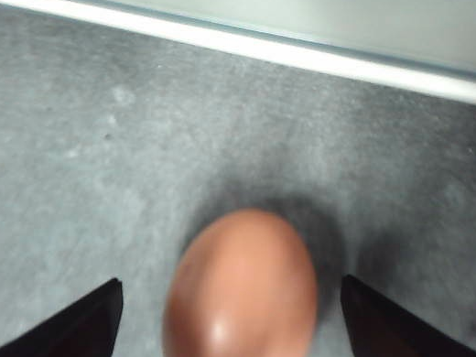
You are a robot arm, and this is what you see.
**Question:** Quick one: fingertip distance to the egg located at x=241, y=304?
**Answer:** 17 mm

